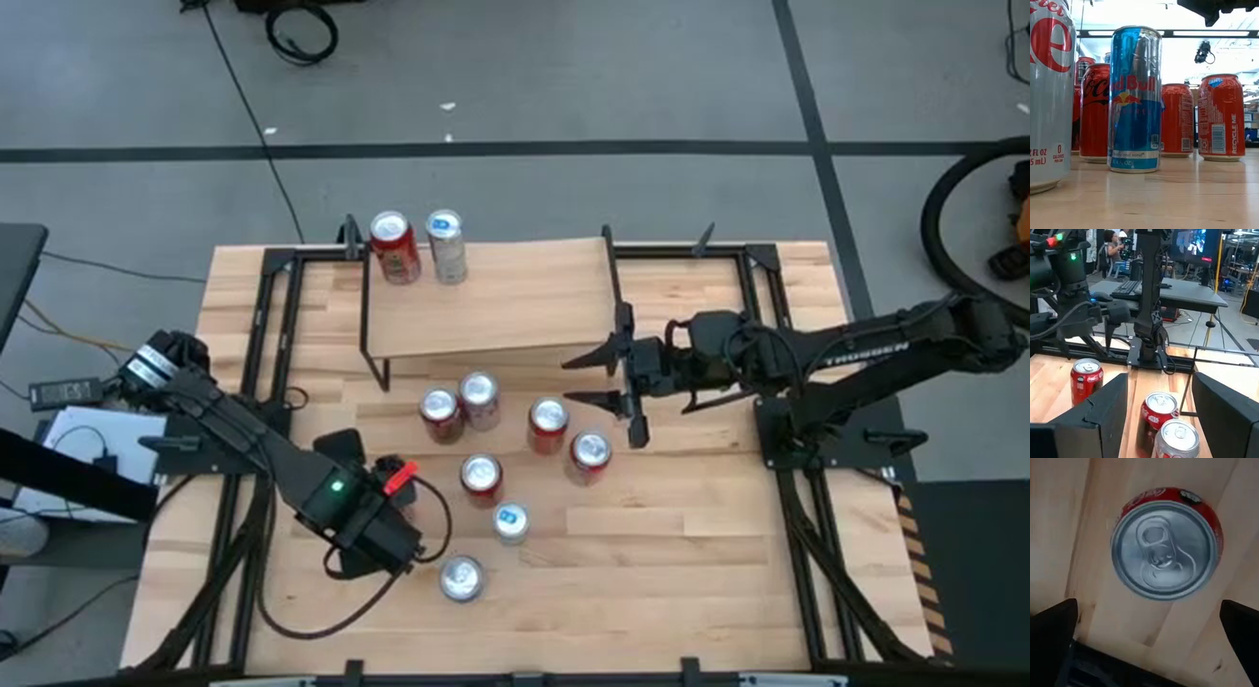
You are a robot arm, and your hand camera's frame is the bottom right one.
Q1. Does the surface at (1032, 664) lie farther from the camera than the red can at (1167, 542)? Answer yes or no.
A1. no

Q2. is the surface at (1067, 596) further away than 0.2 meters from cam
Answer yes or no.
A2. yes

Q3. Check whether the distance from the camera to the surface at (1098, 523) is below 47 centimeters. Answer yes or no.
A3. yes

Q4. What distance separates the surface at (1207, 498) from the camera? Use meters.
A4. 0.204 meters, roughly.

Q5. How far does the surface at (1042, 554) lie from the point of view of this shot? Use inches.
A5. Its depth is about 9.9 inches.

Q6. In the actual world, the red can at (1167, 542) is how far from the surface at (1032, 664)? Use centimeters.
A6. The distance is about 7.6 centimeters.

